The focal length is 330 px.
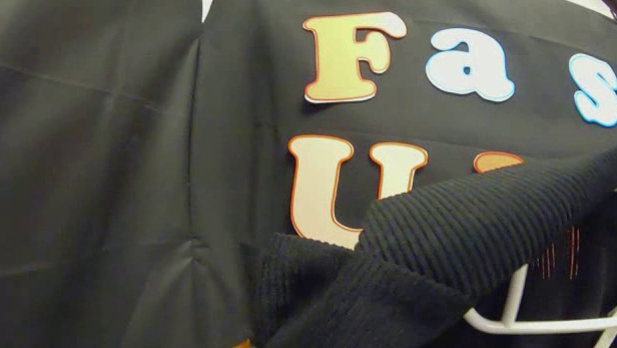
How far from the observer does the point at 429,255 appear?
10.2 cm

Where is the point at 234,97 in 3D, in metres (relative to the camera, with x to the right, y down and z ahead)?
(-0.194, -0.237, 0.828)

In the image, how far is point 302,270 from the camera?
11.5 centimetres

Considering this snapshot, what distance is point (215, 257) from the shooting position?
2.571 feet

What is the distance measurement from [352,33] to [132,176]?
0.658 metres

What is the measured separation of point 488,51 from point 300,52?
48.6 cm

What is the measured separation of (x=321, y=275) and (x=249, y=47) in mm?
879

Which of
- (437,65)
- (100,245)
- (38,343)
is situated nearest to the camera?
(38,343)

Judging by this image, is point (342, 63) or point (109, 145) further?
point (342, 63)

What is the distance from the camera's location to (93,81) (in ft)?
1.589

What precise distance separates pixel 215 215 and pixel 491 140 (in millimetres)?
696

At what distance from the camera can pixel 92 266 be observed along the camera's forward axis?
0.472 meters

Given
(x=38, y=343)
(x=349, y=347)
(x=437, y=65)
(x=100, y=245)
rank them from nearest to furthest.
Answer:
(x=349, y=347)
(x=38, y=343)
(x=100, y=245)
(x=437, y=65)

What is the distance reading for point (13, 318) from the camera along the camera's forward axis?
282mm

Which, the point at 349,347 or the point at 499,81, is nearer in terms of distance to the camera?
the point at 349,347

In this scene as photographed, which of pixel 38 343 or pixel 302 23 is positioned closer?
pixel 38 343

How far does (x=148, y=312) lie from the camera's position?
1.951 ft

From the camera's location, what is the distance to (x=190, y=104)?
0.809 m

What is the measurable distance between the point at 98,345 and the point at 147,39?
0.785 metres

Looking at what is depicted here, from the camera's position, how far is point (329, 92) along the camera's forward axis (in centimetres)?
73.8

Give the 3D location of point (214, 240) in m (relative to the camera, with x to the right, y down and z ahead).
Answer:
(-0.241, 0.194, 0.786)

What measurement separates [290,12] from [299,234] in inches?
27.55

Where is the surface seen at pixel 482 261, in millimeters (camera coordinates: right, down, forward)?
(62, 33, 97)
